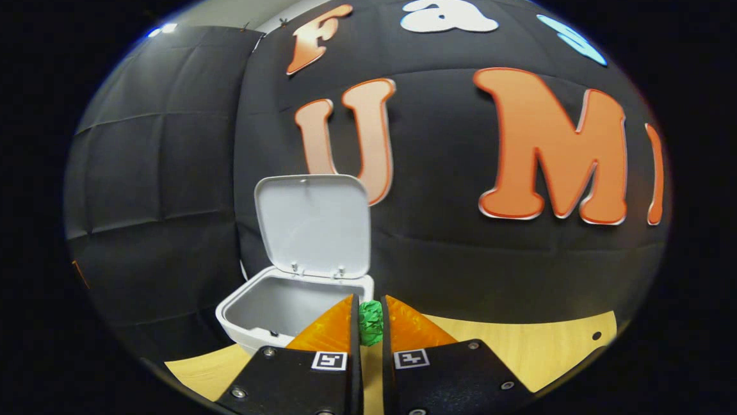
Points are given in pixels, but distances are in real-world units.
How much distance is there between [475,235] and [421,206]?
136 mm

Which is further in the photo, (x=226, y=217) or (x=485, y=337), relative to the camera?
(x=226, y=217)

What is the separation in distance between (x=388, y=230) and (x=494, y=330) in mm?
498

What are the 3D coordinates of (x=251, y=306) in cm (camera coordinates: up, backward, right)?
(-19.1, -26.8, -19.5)

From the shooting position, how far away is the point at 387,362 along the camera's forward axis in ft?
0.202

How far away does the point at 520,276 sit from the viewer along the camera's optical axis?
0.345m

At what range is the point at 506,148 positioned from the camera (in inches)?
11.80

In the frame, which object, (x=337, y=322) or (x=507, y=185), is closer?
(x=337, y=322)

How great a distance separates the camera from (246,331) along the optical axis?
0.586 ft

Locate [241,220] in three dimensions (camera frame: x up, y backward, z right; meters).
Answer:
(-0.053, -0.632, -0.454)

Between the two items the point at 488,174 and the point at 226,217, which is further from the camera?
the point at 226,217

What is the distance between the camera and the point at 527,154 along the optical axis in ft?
0.908

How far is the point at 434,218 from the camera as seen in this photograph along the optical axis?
0.417 meters

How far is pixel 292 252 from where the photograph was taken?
0.348m

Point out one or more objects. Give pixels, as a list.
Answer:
- desk (527, 348)
- green paper (370, 321)

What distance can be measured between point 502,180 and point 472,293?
0.316m

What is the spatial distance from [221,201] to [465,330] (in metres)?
0.896

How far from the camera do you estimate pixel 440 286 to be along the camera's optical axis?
0.471 meters
